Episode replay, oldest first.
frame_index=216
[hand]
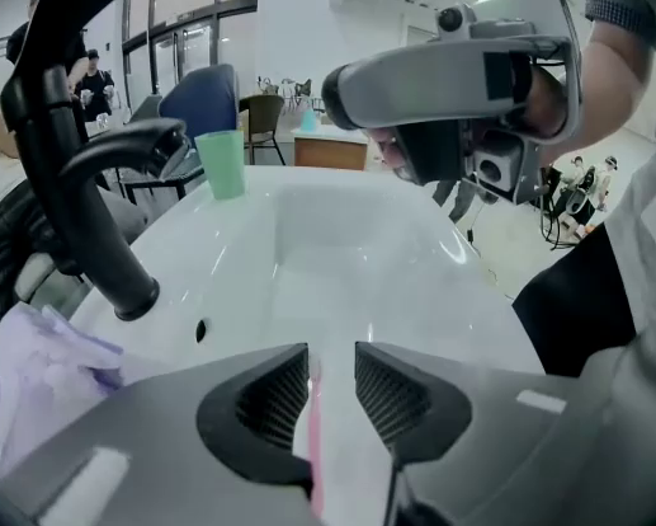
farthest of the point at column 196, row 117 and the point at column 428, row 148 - The point at column 196, row 117.
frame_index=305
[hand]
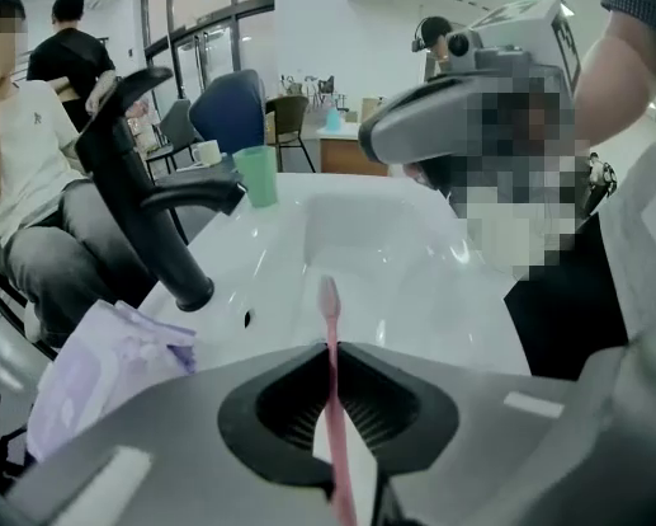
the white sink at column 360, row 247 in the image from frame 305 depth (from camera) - 388 mm.
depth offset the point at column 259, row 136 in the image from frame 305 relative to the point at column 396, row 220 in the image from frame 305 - 423 mm.
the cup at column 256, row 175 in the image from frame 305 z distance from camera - 292 mm.
